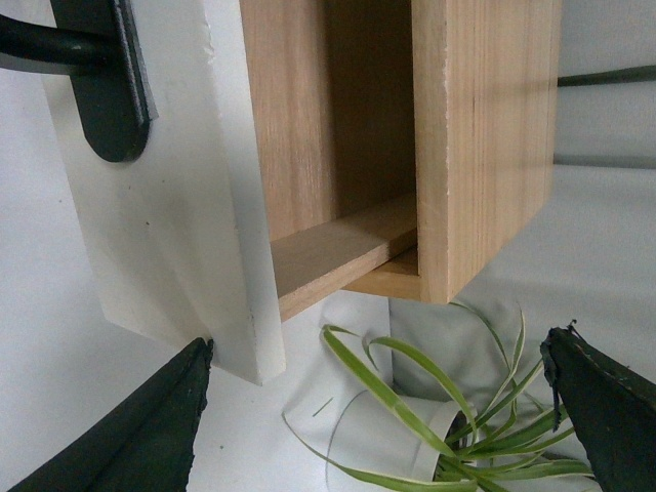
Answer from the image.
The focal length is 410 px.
Q: Using the camera on my hand, how far up or down is the white pot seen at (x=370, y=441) from where I point?
A: down 330 millimeters
Q: Give me the side offset to the white pot, measured from the fingertips.
A: right 37 millimeters
Q: Tell me the along-axis distance from the gripper's tips to the white pot.
A: approximately 202 millimeters
